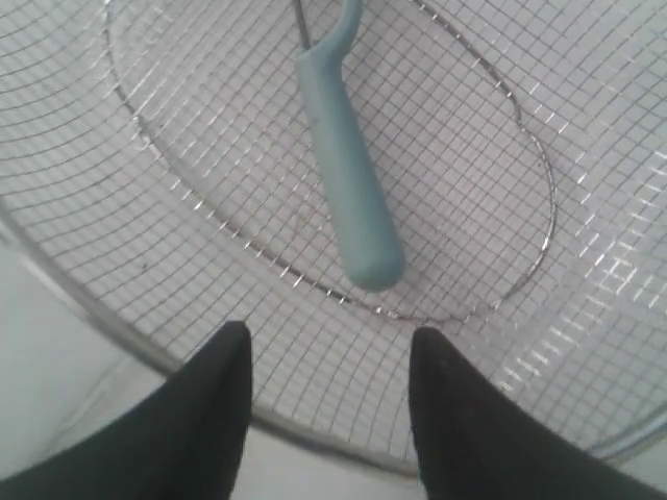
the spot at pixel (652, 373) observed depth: 0.208 m
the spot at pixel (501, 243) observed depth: 0.210 m
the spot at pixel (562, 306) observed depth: 0.210 m
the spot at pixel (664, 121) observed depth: 0.198 m
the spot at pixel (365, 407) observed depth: 0.209 m
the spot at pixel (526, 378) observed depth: 0.209 m
